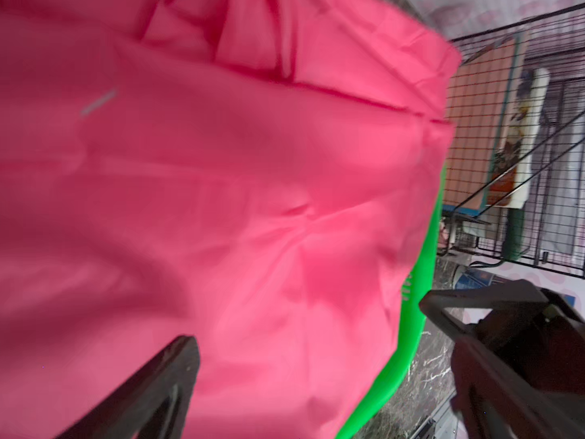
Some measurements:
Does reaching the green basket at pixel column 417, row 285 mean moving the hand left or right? Right.
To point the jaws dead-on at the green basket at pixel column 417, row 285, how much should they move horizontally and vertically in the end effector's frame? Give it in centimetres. 9.0 centimetres to the right, 10.4 centimetres down.
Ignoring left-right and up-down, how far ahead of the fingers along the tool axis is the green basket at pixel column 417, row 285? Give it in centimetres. 13.7 centimetres.
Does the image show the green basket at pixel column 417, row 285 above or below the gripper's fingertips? Above.
